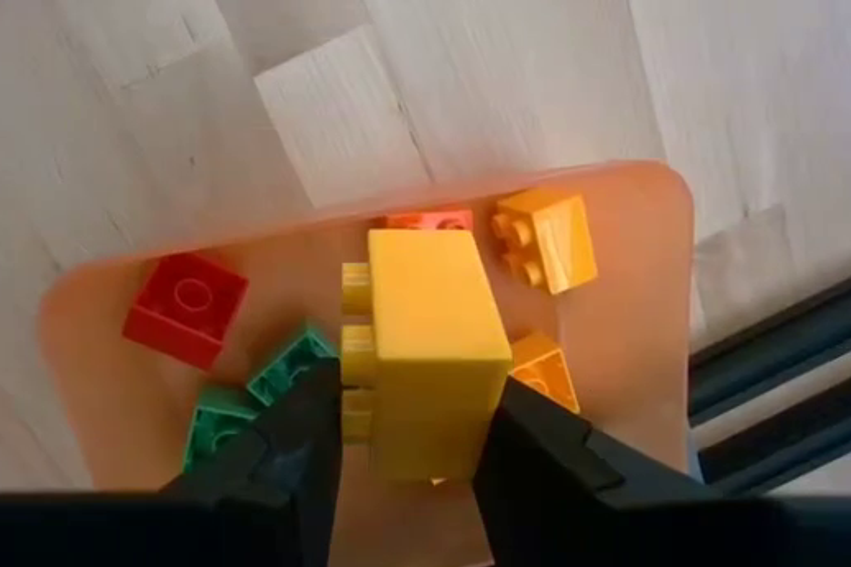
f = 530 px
Of the two, the yellow brick at (541,224) and the orange bin at (409,534), the one nearest the camera is the yellow brick.
The yellow brick at (541,224) is roughly 32 millimeters across.
